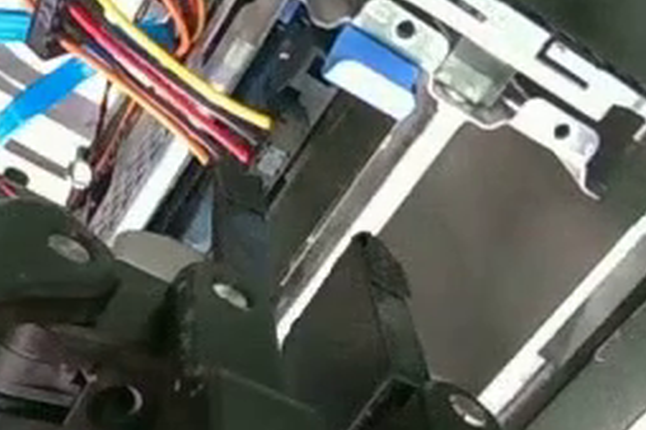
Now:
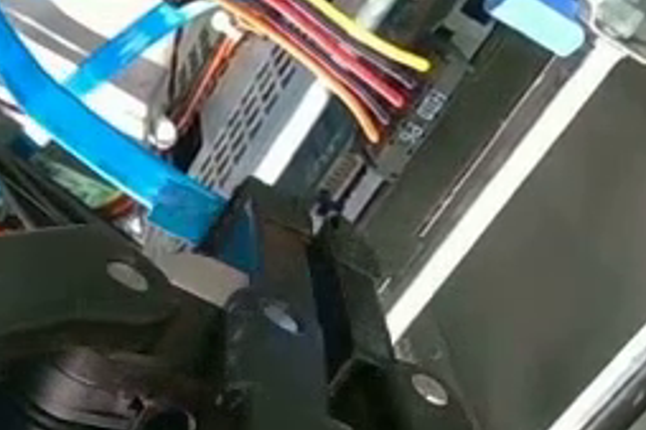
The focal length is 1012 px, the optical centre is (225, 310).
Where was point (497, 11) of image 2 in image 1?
[330, 75]
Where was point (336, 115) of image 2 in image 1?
[204, 167]
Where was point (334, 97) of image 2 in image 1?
[190, 151]
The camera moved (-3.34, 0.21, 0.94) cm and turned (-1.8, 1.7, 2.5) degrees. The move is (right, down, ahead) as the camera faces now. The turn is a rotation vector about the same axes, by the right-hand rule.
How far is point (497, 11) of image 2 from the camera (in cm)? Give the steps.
Match in image 1: (330, 75)
Lens distortion: small
With the camera's turn undone = (330, 75) rotated by (1.8, -1.7, -2.5) degrees = (289, 38)
Parallax in x = 289 - 497 = -208 px
Pixels from centre = 289 - 225 = 64 px
Depth = (focal length × move right - pixels from centre × move ahead) / parallax = (1012 × (-3.34) - 64 × 0.94) / (-208) = (-3380.08 - 60.16) / (-208) = -3440.24 / (-208) = 16.5 cm
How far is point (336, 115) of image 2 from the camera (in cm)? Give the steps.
Match in image 1: (204, 167)
Lens distortion: small
With the camera's turn undone = (204, 167) rotated by (1.8, -1.7, -2.5) degrees = (167, 136)
Parallax in x = 167 - 336 = -169 px
Pixels from centre = 167 - 225 = -58 px
Depth = (focal length × move right - pixels from centre × move ahead) / parallax = (1012 × (-3.34) - (-58) × 0.94) / (-169) = (-3380.08 - (-54.52)) / (-169) = -3325.56 / (-169) = 19.7 cm
